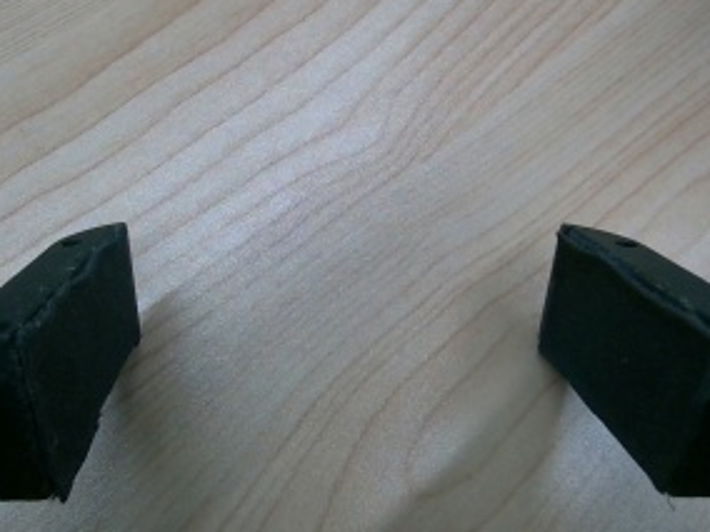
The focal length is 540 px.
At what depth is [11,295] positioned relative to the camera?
0.07 metres

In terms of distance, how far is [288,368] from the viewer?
102 millimetres

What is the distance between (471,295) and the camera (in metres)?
0.11

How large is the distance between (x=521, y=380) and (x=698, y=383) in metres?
0.04

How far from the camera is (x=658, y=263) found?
0.08 meters

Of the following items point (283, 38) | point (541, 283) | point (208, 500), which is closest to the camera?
point (208, 500)

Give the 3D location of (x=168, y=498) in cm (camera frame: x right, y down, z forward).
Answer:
(-3.2, 4.0, 9.0)

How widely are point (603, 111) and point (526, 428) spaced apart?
0.08m

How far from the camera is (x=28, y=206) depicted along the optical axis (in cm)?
11.0

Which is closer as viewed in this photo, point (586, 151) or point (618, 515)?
point (618, 515)

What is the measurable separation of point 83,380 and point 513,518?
0.243 feet

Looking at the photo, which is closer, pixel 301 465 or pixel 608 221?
pixel 301 465

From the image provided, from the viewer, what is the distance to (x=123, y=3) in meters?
0.14

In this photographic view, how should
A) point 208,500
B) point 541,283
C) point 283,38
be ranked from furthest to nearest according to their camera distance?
point 283,38 → point 541,283 → point 208,500

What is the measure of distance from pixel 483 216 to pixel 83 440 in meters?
0.09

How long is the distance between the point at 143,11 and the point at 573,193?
0.12m

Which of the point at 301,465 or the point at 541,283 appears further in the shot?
the point at 541,283

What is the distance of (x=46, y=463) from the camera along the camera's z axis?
6.3cm

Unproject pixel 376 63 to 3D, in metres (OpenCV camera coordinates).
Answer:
(0.005, -0.050, 0.136)

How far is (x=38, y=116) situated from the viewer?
120 mm

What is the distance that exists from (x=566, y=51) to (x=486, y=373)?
3.49 inches

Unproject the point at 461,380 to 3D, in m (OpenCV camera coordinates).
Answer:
(0.020, 0.022, 0.104)

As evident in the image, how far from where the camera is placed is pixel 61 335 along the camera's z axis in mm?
67
